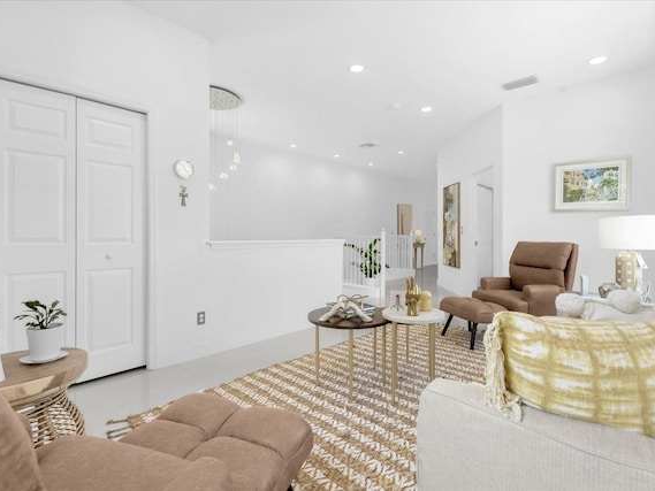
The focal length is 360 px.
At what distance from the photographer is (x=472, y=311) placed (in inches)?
124

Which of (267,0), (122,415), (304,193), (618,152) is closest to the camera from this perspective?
(122,415)

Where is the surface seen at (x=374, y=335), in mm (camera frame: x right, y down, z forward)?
(364, 686, 2774)

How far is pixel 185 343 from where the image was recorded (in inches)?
125

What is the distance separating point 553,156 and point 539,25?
6.43ft

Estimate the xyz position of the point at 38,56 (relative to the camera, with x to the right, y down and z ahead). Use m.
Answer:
(-1.88, -1.23, 2.46)

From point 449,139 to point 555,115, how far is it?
230cm

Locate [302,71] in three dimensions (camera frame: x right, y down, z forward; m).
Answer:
(-0.27, -1.88, 3.96)

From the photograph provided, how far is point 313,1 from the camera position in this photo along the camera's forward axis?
2812 mm

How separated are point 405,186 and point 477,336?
7807mm

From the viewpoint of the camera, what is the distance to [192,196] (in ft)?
10.6

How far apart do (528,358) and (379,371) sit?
83.1 inches

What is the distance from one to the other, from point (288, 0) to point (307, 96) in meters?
1.81

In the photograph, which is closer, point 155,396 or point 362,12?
point 155,396

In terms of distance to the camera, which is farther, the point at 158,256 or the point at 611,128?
the point at 611,128

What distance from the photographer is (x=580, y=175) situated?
14.1 ft

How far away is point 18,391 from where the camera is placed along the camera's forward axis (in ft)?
4.26

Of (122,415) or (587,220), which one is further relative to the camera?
(587,220)

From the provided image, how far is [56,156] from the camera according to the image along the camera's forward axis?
2.56 metres

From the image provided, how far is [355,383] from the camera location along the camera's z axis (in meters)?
2.58

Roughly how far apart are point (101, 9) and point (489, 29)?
3071mm

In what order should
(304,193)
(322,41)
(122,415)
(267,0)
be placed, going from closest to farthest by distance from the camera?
(122,415), (267,0), (322,41), (304,193)

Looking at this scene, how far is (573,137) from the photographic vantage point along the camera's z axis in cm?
434
